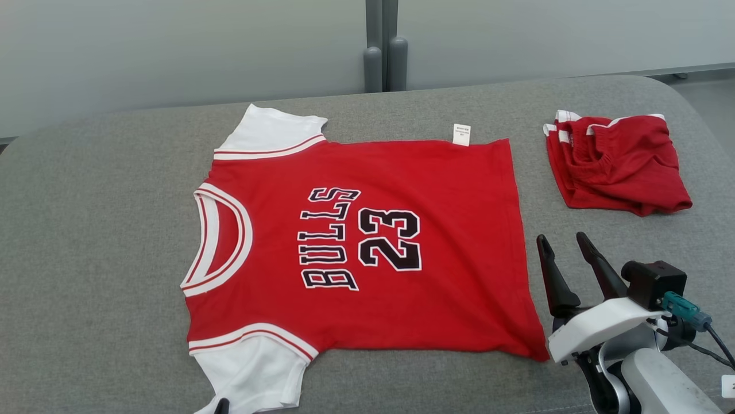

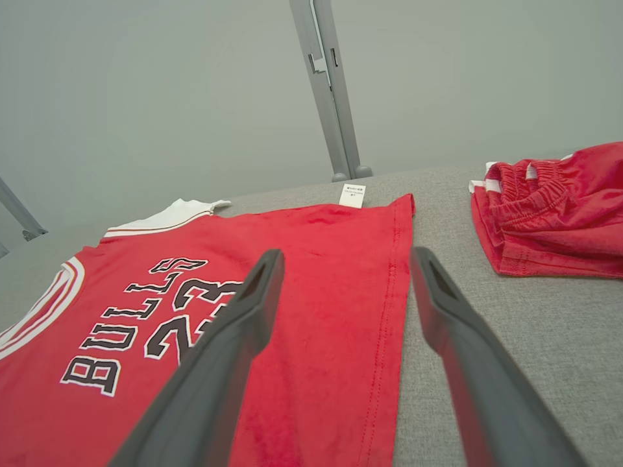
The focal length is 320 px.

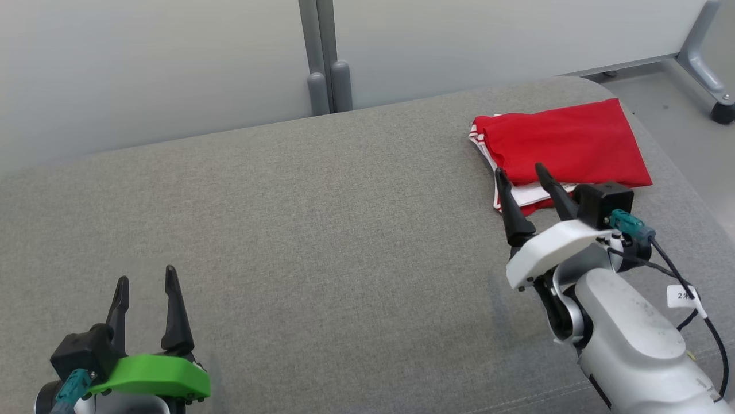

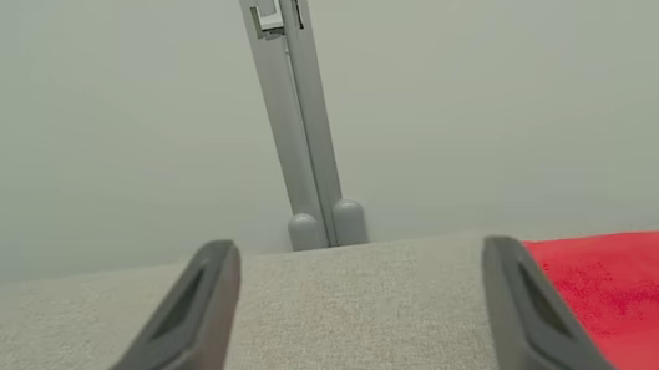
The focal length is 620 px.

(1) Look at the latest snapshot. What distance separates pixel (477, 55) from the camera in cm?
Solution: ~68.9 centimetres.
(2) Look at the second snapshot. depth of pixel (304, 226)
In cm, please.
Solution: ~34.8 centimetres.
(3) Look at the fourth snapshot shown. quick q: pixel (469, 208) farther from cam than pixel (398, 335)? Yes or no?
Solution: Yes.
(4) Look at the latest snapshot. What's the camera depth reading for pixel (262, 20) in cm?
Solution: ~68.0 centimetres.
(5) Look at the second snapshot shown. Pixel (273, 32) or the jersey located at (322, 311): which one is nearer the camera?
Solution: The jersey located at (322, 311).
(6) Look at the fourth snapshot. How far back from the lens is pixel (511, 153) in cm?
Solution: ~73.6 centimetres.
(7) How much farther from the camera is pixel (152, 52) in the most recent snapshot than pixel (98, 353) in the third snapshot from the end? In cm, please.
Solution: 42.1 centimetres.
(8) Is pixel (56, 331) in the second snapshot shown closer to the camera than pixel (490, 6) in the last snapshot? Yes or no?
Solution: Yes.
